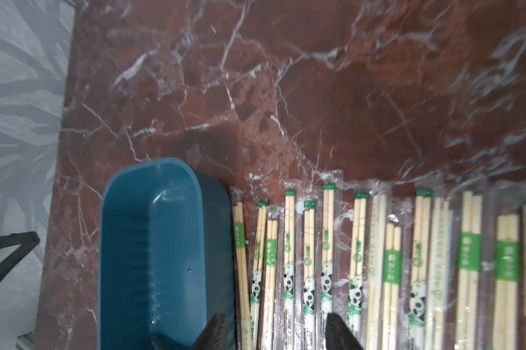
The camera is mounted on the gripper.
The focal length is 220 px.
Centering the tool tip on the teal storage box located at [165, 275] calls for a sideways translation of 15.2 centimeters left.
Looking down the gripper's axis, the fingertips are behind the teal storage box located at [165, 275] by 16.4 centimeters.
